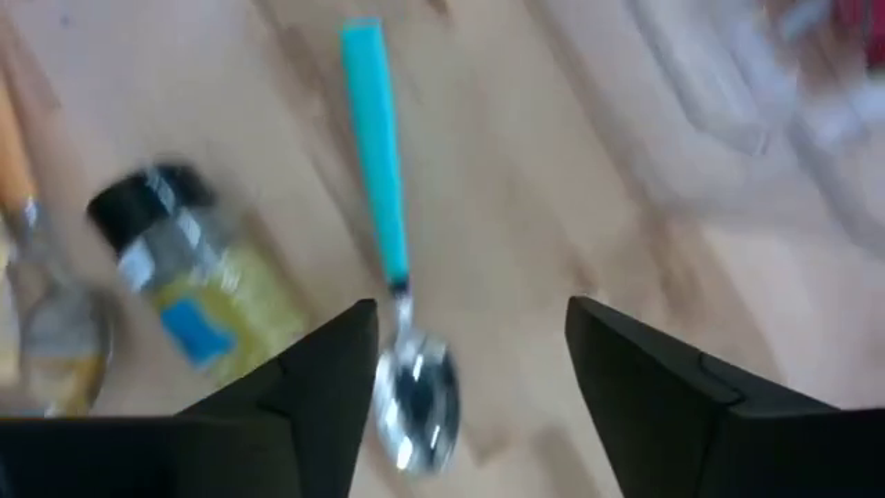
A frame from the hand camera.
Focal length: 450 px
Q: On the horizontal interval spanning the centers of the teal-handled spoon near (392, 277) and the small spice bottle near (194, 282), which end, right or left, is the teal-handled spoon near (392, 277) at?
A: Right
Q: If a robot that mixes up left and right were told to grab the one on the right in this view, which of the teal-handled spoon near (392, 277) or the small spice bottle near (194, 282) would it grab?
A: The small spice bottle
